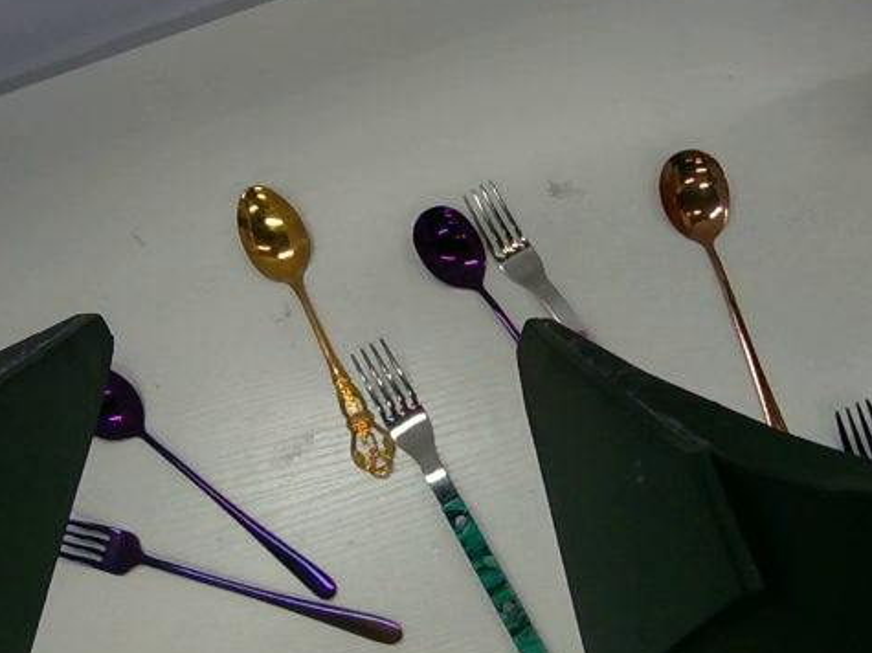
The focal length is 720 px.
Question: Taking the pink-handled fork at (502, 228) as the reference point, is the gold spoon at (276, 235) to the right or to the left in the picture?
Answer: left

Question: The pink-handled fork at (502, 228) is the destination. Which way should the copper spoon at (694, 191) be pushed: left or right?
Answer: left

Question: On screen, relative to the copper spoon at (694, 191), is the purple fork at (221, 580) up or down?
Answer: down

